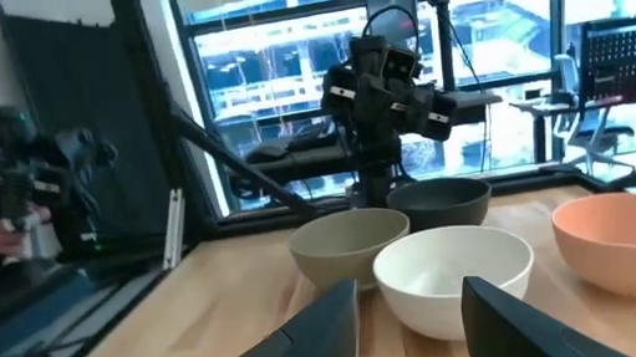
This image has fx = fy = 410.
Must the jaws be moved left so they line up with the peach-orange bowl near (x=635, y=253)?
Options: Yes | No
No
What is the distance that the fingertips are from the white bowl near (x=425, y=263)?
Options: 13 inches | 29 inches
13 inches
How much reach is still needed along the approach axis to get level with the peach-orange bowl near (x=635, y=253)?
Options: 21 inches | 14 inches | 32 inches | 9 inches
9 inches
